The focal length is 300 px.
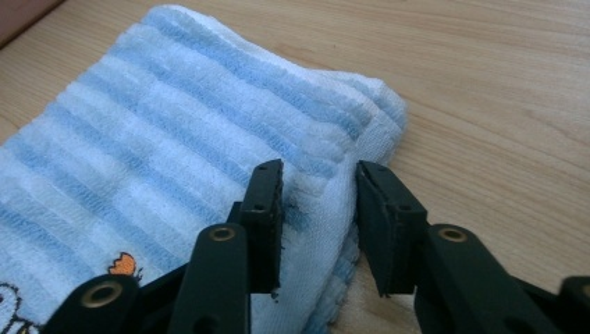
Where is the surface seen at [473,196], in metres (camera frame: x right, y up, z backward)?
(0.065, -0.011, -0.110)

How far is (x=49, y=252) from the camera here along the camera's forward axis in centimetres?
9.7

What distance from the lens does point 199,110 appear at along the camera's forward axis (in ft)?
0.389

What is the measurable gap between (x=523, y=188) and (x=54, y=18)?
0.269 meters

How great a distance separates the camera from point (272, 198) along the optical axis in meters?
0.072

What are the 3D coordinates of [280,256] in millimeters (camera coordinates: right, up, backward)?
(-4, -23, -78)

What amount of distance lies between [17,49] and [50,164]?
0.126 m

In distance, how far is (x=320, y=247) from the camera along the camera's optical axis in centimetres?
7.9

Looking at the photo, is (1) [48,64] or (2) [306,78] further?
(1) [48,64]

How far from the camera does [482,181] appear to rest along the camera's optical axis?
11.2 centimetres

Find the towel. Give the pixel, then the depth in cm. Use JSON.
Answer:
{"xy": [173, 118], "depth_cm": 11.8}

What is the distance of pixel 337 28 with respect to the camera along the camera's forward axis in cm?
15.9

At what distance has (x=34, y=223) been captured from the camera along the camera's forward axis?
3.92 inches

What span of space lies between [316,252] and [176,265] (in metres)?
0.041

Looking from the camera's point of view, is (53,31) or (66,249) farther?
(53,31)

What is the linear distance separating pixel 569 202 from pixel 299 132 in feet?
0.321

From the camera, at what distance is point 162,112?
120 millimetres

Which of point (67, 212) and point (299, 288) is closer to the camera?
point (299, 288)
